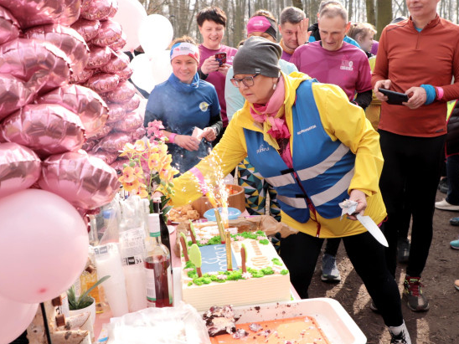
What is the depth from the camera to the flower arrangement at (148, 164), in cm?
208.2
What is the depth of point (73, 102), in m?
1.51
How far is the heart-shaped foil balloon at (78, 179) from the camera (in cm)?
138.5
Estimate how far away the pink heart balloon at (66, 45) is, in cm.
146.9
